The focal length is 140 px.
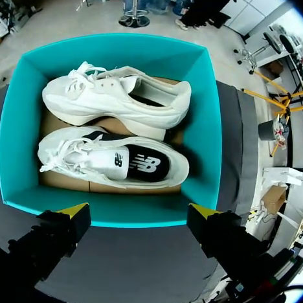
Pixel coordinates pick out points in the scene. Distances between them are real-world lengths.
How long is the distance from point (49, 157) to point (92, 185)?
12.2cm

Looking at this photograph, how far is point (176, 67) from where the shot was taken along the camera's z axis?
0.822 ft

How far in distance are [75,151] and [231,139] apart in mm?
385

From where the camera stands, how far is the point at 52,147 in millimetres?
196

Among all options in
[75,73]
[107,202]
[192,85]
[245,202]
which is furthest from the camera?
[245,202]

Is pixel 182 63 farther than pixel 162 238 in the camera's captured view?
No

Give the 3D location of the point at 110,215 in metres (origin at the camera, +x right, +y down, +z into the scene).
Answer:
(-0.057, 0.092, 0.175)

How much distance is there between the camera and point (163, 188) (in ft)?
0.974

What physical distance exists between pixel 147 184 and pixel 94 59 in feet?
0.879

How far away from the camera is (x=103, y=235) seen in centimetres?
28.0

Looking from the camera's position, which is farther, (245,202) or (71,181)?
(245,202)

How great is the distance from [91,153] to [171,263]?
0.396 metres

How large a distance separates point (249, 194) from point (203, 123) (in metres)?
0.350

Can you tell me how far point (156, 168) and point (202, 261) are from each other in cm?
39.8

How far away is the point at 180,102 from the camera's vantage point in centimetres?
18.1

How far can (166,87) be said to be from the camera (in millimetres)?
208

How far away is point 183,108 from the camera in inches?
7.45

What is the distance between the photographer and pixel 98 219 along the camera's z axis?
158mm

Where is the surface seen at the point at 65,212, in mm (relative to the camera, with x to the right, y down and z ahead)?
(-60, 43, 76)

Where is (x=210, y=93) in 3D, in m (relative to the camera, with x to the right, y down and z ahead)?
(0.095, -0.091, 0.187)

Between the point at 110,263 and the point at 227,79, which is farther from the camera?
the point at 227,79

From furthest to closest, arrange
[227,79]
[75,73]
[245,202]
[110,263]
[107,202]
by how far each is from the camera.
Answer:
1. [227,79]
2. [245,202]
3. [110,263]
4. [107,202]
5. [75,73]

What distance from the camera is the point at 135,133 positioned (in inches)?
9.94
